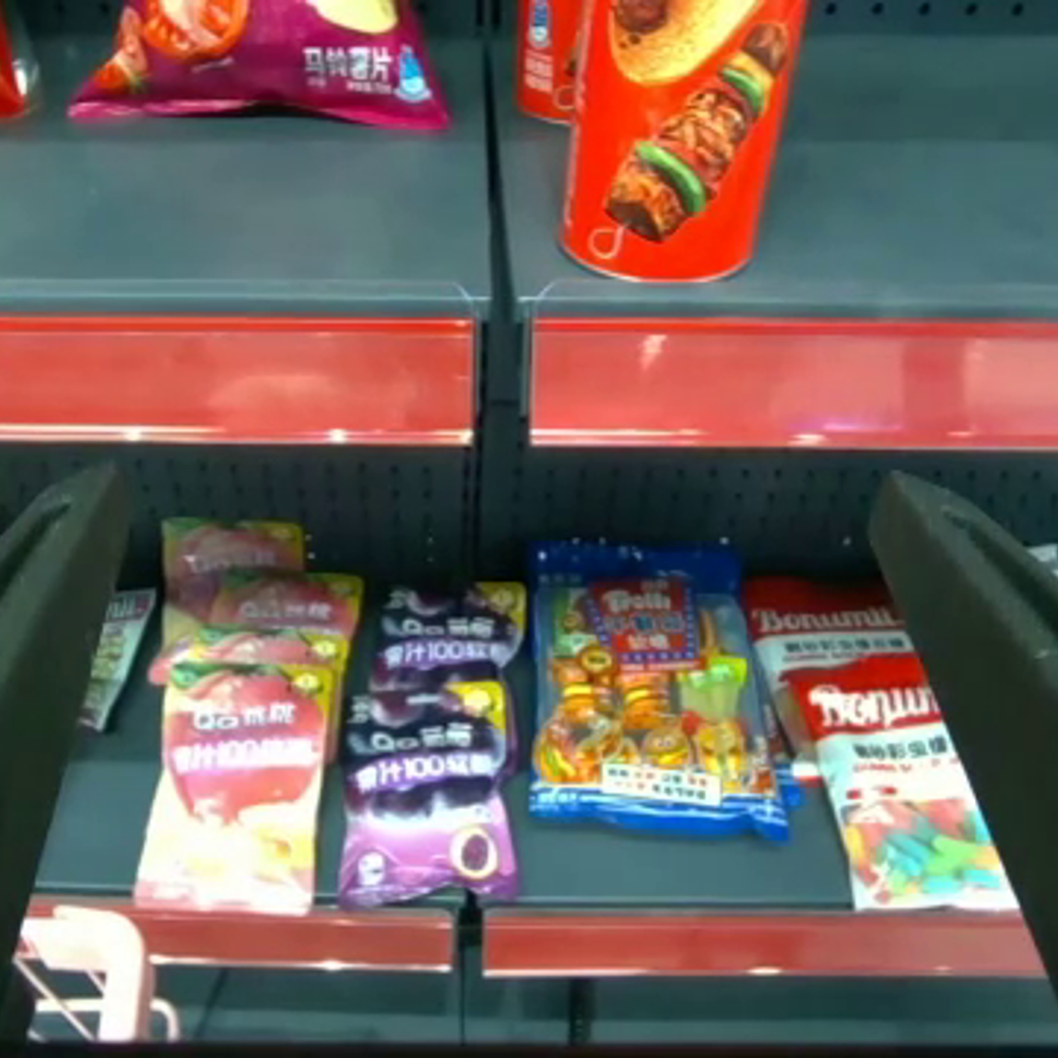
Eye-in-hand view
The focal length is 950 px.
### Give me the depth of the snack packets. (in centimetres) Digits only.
63.4

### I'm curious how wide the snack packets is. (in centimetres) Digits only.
9.9

